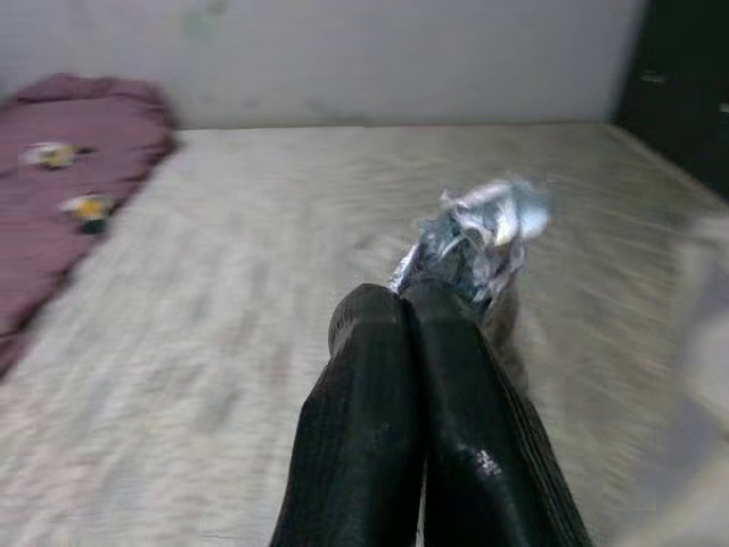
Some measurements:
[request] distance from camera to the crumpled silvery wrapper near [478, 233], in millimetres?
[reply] About 115 mm.
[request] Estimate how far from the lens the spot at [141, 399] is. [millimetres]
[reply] About 542 mm.
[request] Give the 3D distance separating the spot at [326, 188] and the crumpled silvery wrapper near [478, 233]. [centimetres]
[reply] About 87.4 cm.
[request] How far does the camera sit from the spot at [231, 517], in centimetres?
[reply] About 43.0 cm.
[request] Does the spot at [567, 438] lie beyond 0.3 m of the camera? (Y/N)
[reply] Y.
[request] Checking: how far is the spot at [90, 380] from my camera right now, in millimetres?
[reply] About 569 mm.
